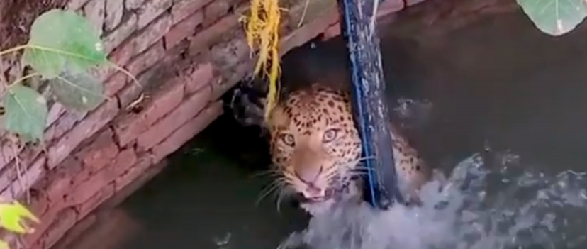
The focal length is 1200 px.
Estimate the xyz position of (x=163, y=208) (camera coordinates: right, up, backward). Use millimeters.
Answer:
(-314, -204, -2916)

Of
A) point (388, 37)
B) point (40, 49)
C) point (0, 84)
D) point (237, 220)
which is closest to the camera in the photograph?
point (40, 49)

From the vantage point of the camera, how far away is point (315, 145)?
2.73m

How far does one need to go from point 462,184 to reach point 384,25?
0.71 meters

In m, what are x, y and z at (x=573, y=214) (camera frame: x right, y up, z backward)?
(0.66, -0.21, -2.82)

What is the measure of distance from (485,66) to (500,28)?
0.63 feet

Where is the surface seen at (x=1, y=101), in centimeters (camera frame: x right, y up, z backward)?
(-49, 4, -204)

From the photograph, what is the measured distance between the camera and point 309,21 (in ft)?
10.9

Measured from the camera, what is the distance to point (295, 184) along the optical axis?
107 inches

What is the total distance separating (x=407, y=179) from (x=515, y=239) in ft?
0.96

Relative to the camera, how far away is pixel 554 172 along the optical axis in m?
2.93

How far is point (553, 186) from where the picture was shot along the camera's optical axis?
289cm

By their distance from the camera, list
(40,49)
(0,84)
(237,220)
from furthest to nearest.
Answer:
(237,220)
(0,84)
(40,49)

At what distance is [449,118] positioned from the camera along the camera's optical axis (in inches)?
123

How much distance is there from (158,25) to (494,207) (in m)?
0.92

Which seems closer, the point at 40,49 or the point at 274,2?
the point at 40,49

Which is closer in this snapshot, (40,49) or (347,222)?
(40,49)

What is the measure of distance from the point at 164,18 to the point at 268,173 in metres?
0.46

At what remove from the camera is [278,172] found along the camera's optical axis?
2867 mm

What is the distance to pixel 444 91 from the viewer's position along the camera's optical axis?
321cm

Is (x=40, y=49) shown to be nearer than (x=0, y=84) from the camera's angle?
Yes

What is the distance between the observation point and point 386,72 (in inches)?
130

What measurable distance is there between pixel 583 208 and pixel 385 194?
18.8 inches
